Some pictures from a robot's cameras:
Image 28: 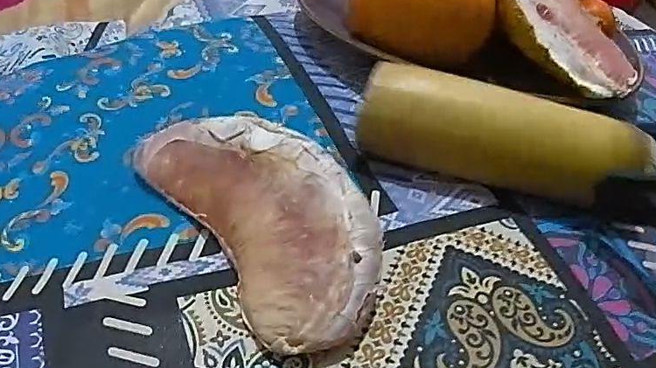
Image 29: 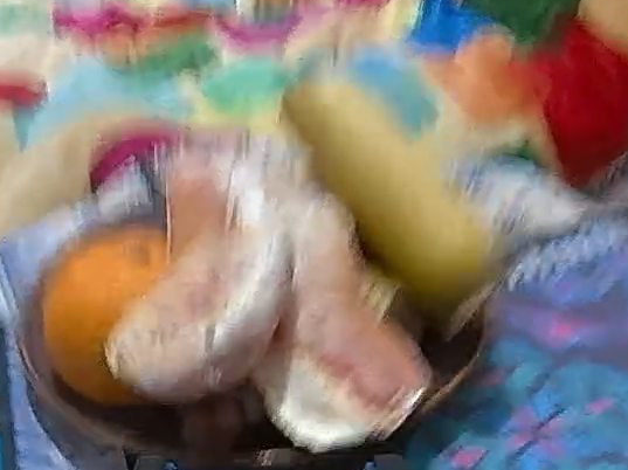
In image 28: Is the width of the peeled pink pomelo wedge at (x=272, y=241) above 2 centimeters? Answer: Yes
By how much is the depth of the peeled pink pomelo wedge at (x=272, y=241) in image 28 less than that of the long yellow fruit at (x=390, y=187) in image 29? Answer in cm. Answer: 9.9
